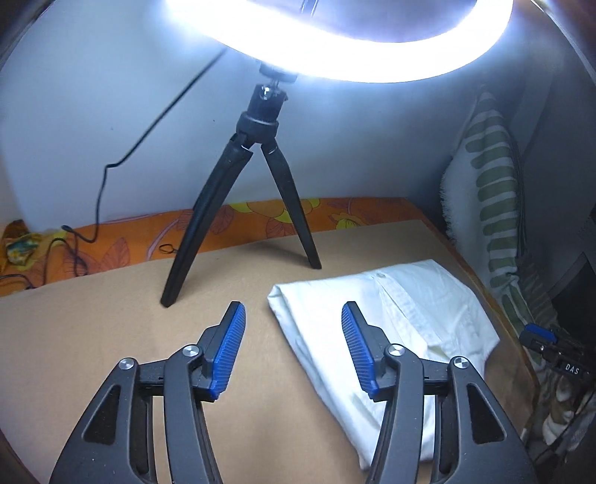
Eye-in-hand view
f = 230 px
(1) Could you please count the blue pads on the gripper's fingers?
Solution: There are two blue pads on the gripper's fingers.
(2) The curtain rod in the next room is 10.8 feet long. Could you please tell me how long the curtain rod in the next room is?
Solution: The curtain rod in the next room is 10.8 feet long.
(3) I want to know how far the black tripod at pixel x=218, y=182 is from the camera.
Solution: 16.8 centimetres
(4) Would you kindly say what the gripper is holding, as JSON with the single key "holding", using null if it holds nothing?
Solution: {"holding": null}
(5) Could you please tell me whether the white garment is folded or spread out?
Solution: Folded
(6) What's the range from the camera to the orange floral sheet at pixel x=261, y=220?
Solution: 31.5 centimetres
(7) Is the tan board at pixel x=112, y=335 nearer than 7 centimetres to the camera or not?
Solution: Nope
